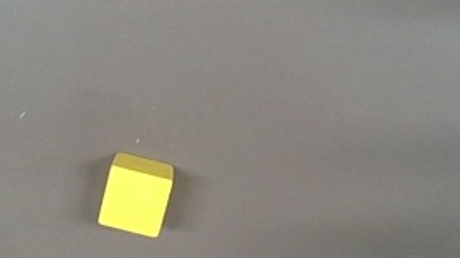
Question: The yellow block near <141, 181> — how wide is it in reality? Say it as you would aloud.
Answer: Five centimetres

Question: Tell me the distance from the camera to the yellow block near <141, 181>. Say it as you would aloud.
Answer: Fifty centimetres

